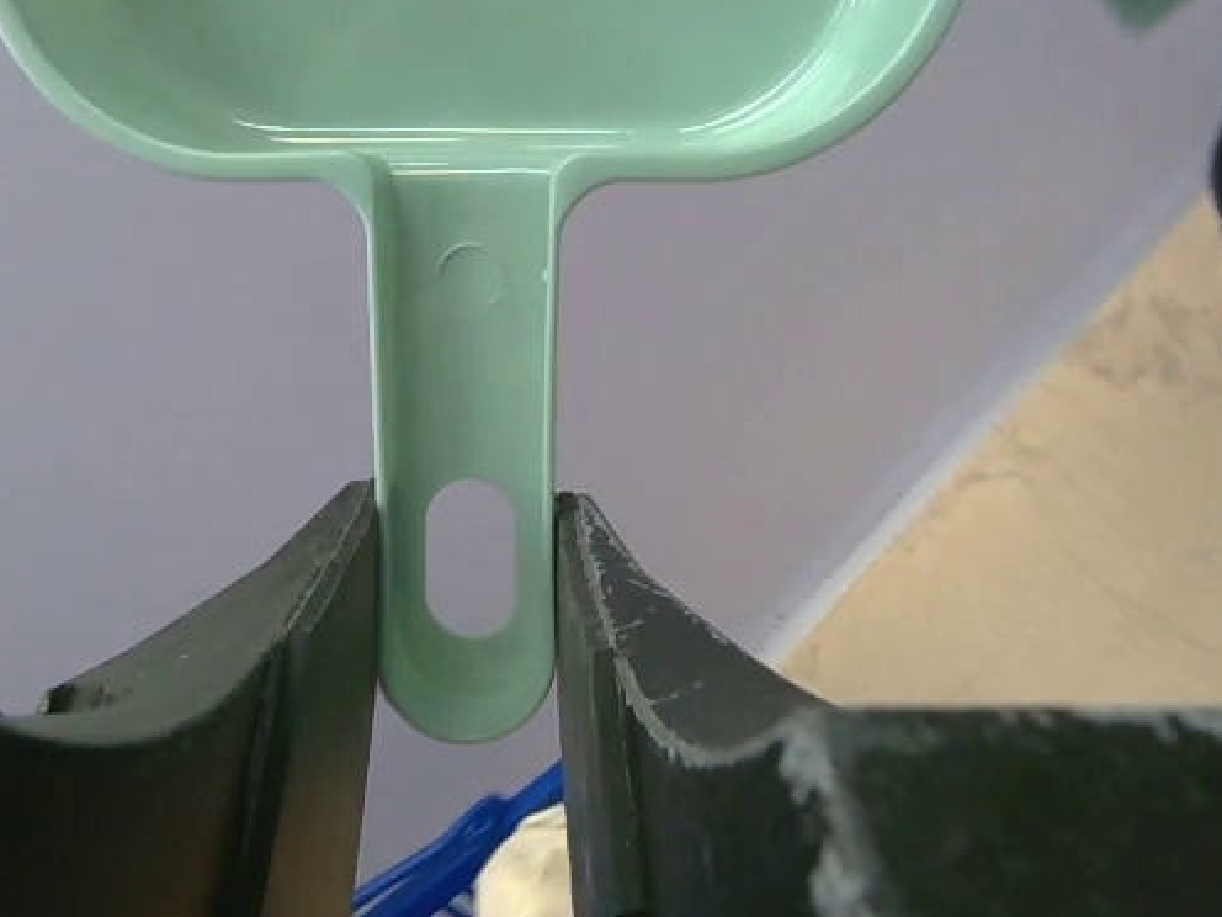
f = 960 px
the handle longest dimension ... 8.3 cm
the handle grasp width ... 2.5 cm
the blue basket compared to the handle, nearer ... the handle
